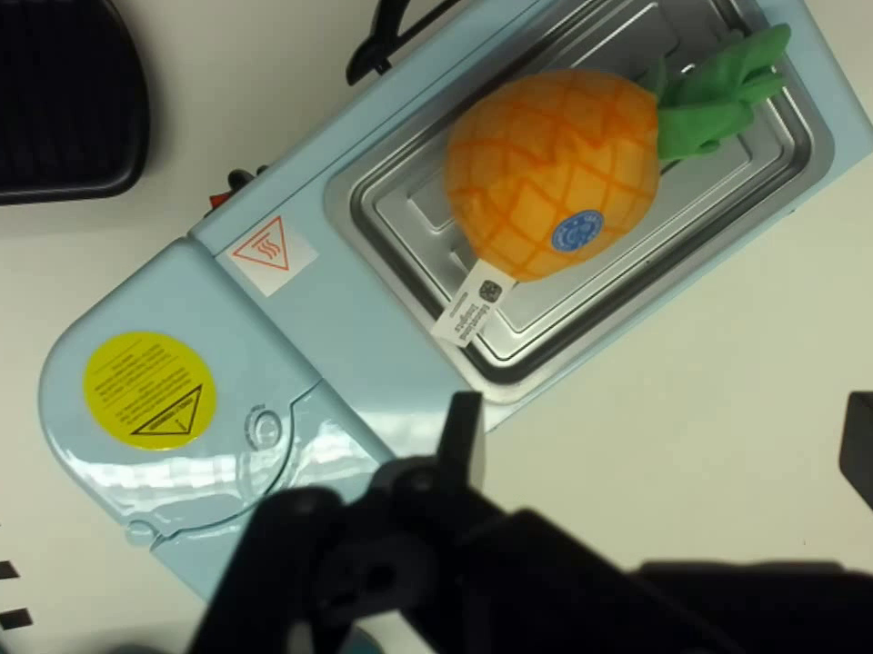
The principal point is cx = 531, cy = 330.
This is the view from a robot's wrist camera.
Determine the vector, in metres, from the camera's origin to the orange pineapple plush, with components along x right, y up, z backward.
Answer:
(0.009, 0.059, -0.258)
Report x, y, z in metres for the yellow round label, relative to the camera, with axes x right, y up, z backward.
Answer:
(-0.193, -0.032, -0.339)
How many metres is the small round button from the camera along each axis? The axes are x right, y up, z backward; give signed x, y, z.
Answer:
(-0.139, -0.053, -0.348)
